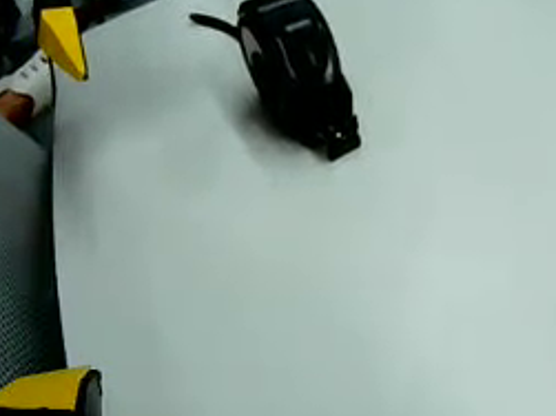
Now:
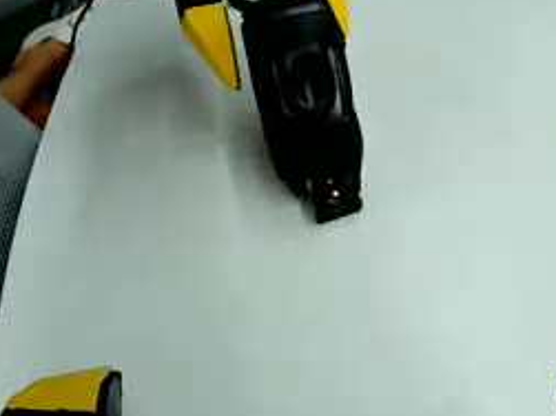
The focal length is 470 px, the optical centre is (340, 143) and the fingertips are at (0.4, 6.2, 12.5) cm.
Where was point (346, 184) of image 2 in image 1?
[345, 127]
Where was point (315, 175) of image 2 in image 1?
[321, 125]
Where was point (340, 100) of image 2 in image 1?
[331, 65]
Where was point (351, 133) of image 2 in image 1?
[342, 90]
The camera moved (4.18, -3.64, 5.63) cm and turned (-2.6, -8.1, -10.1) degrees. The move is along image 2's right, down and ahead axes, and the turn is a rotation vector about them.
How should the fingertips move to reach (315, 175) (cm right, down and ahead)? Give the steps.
In image 1: (321, 125)
Lens distortion: small
Without the rotation = (321, 125) rotated by (2.6, 8.1, 10.1) degrees = (393, 106)
Disparity in x = 393 - 315 = 78 px
Pixels from centre = 393 - 340 = 53 px
Depth = (focal length · move right - pixels from centre · move ahead) / disparity = (470 · 4.18 - 53 · 5.63) / 78 = (1964.6 - 298.39) / 78 = 1666.21 / 78 = 21.4 cm
Right of the camera = (x - centre x) · depth / focal length = (315 - 340) · 21.4 / 470 = -1.1 cm
Down from the camera = (y - centre y) · depth / focal length = (175 - 143) · 21.4 / 470 = 1.5 cm
Offset = (right, down, depth) - fingertips = (-1.1, 1.5, 21.4) - (0.4, 6.2, 12.5) = (-1.5, -4.7, 8.9) cm
If I closed now, would that point be between the fingertips? no
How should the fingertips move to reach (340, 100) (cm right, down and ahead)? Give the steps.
In image 1: (331, 65)
Lens distortion: small
Without the rotation = (331, 65) rotated by (2.6, 8.1, 10.1) degrees = (414, 48)
Disparity in x = 414 - 340 = 74 px
Pixels from centre = 414 - 340 = 74 px
Depth = (focal length · move right - pixels from centre · move ahead) / disparity = (470 · 4.18 - 74 · 5.63) / 74 = (1964.6 - 416.62) / 74 = 1547.98 / 74 = 20.9 cm
Right of the camera = (x - centre x) · depth / focal length = (340 - 340) · 20.9 / 470 = 0.0 cm
Down from the camera = (y - centre y) · depth / focal length = (100 - 143) · 20.9 / 470 = -1.9 cm
Offset = (right, down, depth) - fingertips = (0.0, -1.9, 20.9) - (0.4, 6.2, 12.5) = (-0.4, -8.1, 8.4) cm
If I closed now, would that point be between the fingertips? no
